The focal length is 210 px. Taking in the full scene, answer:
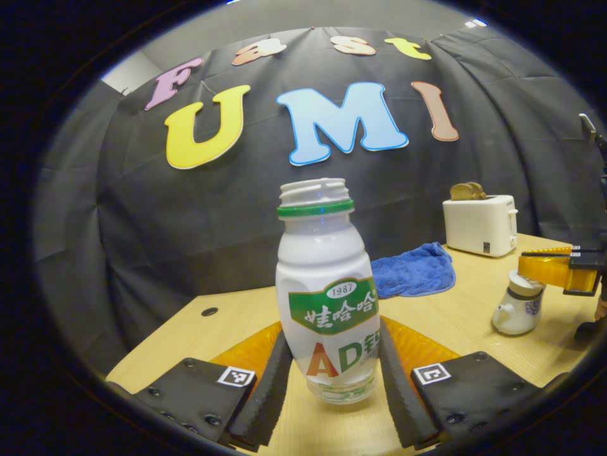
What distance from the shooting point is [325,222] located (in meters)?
0.09

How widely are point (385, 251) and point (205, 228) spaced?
0.58 metres

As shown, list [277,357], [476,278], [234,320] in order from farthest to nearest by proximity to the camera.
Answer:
[234,320] → [476,278] → [277,357]

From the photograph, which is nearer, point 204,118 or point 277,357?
point 277,357

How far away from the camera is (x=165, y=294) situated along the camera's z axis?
654mm

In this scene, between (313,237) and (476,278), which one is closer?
(313,237)

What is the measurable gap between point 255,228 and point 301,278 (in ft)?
1.73

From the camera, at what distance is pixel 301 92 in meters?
0.52

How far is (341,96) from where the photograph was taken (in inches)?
20.49

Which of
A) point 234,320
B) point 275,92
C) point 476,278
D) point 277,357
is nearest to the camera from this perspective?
point 277,357

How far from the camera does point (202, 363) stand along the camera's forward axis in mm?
68

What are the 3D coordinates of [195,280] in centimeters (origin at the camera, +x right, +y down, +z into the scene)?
(-40.0, 21.1, 64.1)

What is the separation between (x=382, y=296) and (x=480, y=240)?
0.32 m

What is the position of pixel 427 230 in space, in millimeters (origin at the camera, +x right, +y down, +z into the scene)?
(397, 6, 565)

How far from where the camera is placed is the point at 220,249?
2.003 ft

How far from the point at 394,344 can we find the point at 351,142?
1.921ft

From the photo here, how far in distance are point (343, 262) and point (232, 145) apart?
61.5 cm

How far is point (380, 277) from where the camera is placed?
1.407 ft

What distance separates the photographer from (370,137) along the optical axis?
53.2 centimetres

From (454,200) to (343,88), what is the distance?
551 millimetres

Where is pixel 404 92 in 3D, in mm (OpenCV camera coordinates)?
(337, -563, 504)

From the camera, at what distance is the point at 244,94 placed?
536mm

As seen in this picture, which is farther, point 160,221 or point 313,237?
point 160,221
